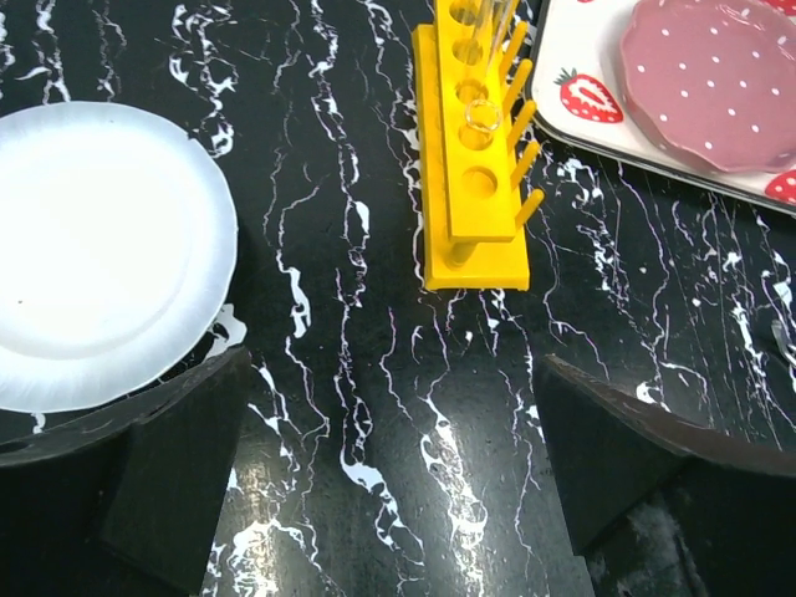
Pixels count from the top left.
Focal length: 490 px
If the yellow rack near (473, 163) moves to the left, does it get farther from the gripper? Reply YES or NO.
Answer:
NO.
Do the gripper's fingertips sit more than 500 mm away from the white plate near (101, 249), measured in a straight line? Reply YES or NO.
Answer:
NO.
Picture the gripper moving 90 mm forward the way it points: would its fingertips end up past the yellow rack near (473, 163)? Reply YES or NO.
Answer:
NO.
